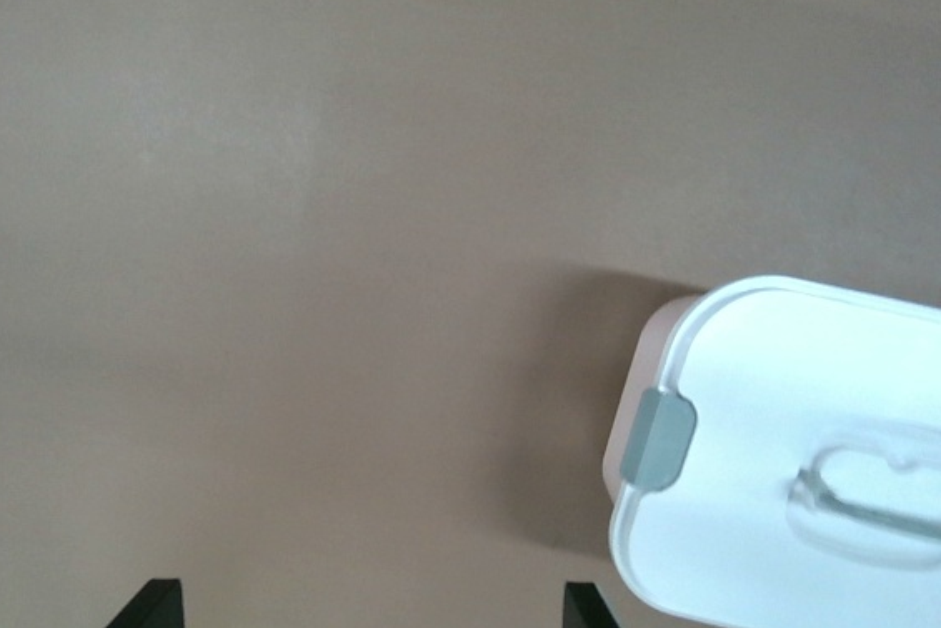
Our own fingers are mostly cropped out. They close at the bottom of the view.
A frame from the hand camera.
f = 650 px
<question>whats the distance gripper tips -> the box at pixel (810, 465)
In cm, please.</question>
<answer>Approximately 36.9 centimeters</answer>
